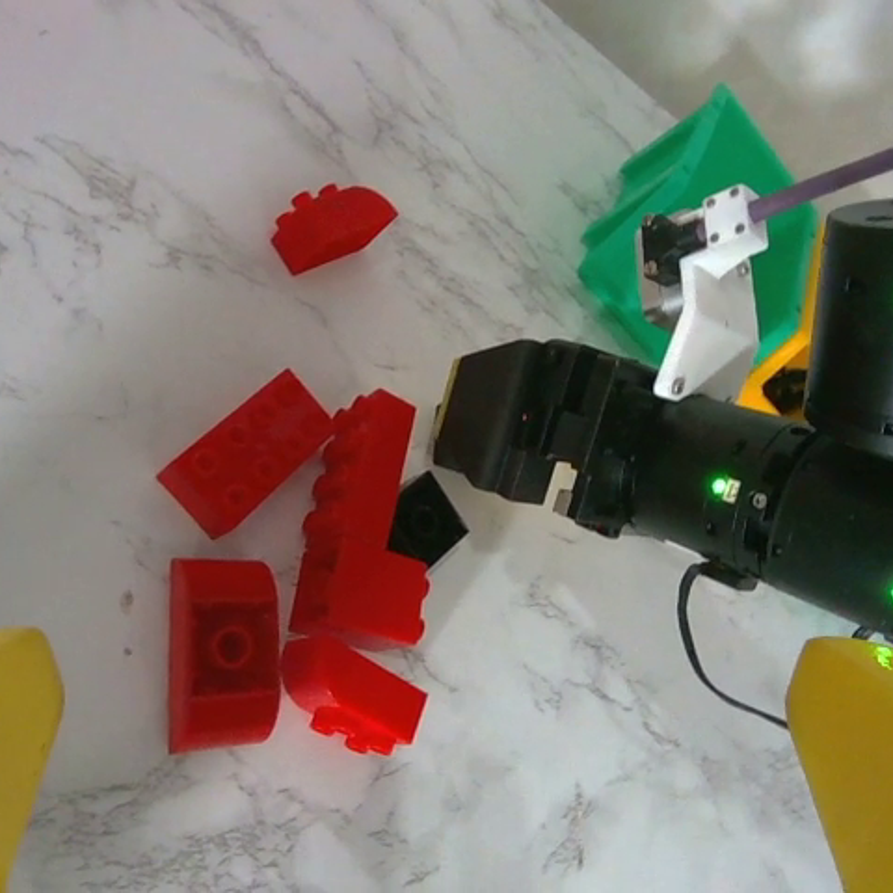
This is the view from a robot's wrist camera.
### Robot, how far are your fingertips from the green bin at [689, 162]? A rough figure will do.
About 0.40 m.

